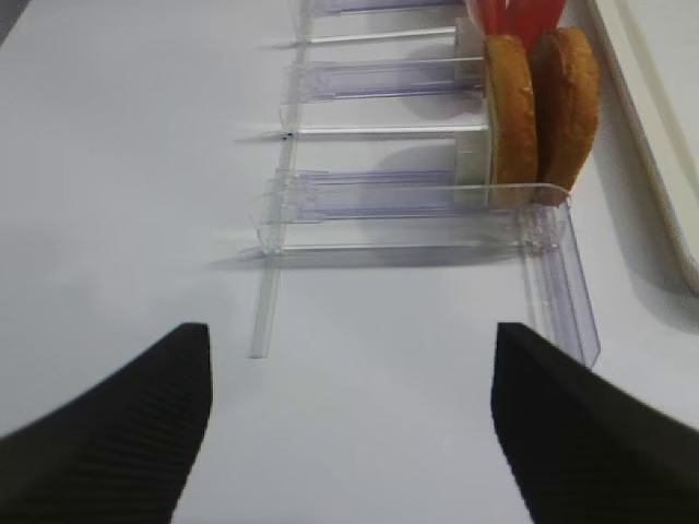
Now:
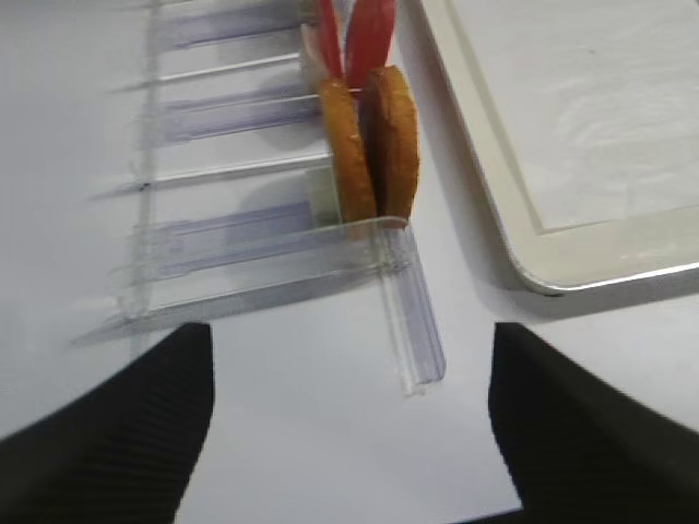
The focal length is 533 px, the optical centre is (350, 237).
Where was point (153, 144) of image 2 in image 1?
[298, 99]
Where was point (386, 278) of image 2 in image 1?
[528, 258]
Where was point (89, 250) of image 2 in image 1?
[229, 188]
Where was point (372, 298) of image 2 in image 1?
[513, 276]
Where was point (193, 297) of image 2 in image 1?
[325, 245]
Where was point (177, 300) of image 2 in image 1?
[309, 246]
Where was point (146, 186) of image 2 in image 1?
[289, 136]
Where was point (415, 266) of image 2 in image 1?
[565, 249]
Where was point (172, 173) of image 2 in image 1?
[314, 127]
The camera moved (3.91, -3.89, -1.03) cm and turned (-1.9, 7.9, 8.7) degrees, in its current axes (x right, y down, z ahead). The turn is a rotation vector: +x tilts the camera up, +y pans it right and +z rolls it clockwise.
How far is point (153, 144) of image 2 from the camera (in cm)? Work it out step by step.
In image 1: (298, 99)
Lens distortion: small
Without the rotation = (298, 99) rotated by (1.9, -7.9, -8.7) degrees = (199, 92)
Disparity in y = 92 − 144 = -52 px
Pixels from centre = 92 − 237 = -145 px
Depth = (focal length × move down − pixels from centre × move ahead) ÷ disparity = (533 × (-3.89) − (-145) × (-1.03)) ÷ (-52) = (-2073.37 − 149.35) ÷ (-52) = -2222.72 ÷ (-52) = 42.7 cm
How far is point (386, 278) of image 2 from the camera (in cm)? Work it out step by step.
In image 1: (528, 258)
Lens distortion: small
Without the rotation = (528, 258) rotated by (1.9, -7.9, -8.7) degrees = (449, 219)
Disparity in x = 449 − 386 = 63 px
Pixels from centre = 449 − 350 = 99 px
Depth = (focal length × move right − pixels from centre × move ahead) ÷ disparity = (533 × 3.91 − 99 × (-1.03)) ÷ 63 = (2084.03 − (-101.97)) ÷ 63 = 2186 ÷ 63 = 34.7 cm
